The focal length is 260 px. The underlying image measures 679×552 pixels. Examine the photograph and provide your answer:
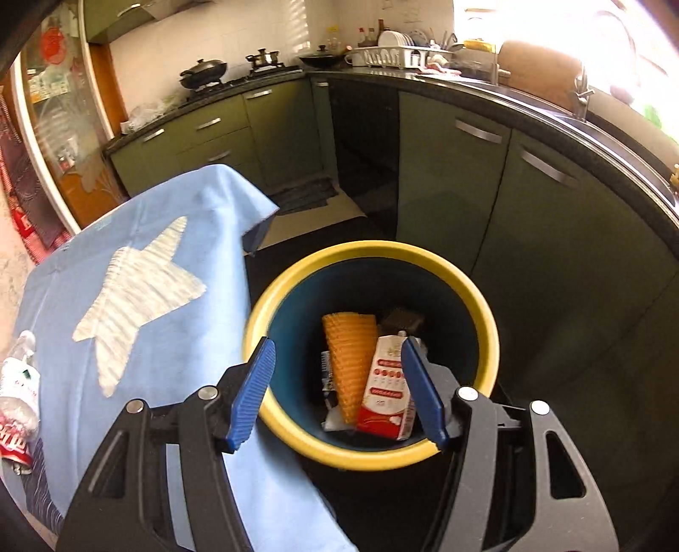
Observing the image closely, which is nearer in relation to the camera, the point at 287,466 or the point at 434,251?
the point at 287,466

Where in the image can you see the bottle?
(17,382)

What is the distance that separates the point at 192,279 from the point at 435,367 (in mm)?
224

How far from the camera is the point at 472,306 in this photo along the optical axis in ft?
0.748

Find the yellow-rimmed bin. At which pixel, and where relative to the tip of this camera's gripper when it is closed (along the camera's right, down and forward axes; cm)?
(365,457), offset (1.9, 9.1, 2.5)

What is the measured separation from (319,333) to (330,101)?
3.896 feet

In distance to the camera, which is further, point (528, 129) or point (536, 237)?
point (536, 237)

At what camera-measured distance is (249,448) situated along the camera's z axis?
152 mm

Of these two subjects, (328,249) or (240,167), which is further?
(240,167)

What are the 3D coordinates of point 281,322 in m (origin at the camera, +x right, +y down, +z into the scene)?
(-0.059, 0.047, 0.274)

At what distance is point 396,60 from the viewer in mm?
814

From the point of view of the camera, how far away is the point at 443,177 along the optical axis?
62.5cm

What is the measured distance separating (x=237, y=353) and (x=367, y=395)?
148 mm

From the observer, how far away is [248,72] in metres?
1.323

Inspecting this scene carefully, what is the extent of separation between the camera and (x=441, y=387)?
0.257 feet

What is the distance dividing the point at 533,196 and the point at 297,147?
1.409 metres

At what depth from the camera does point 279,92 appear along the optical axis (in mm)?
1171

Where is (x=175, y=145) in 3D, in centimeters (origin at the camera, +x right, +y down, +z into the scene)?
(-91.8, -75.1, 113.5)

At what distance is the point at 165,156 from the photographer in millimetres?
1148
